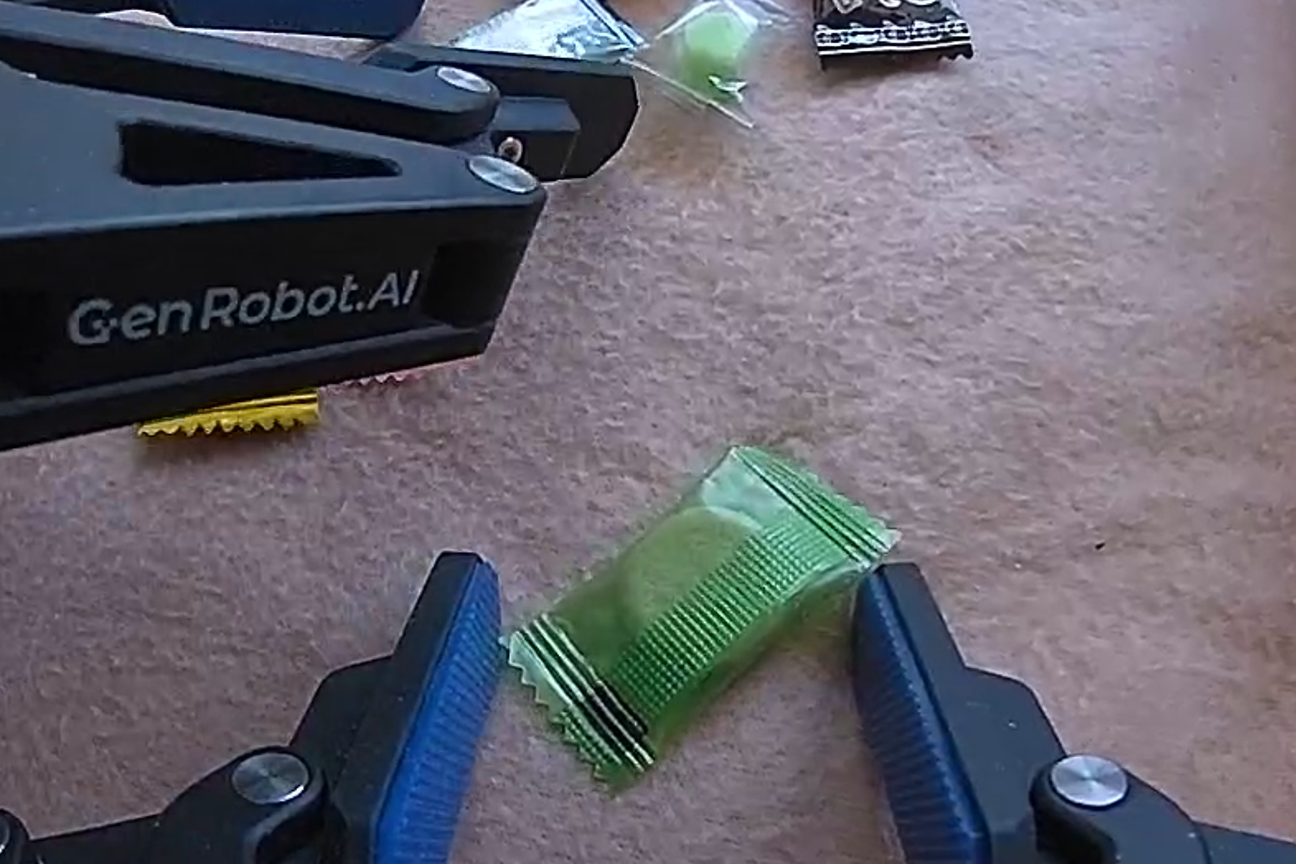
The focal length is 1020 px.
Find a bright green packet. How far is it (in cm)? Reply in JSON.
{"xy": [703, 609], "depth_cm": 11.9}
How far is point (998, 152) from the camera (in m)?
0.164
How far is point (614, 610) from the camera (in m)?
0.121
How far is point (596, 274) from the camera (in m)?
0.153
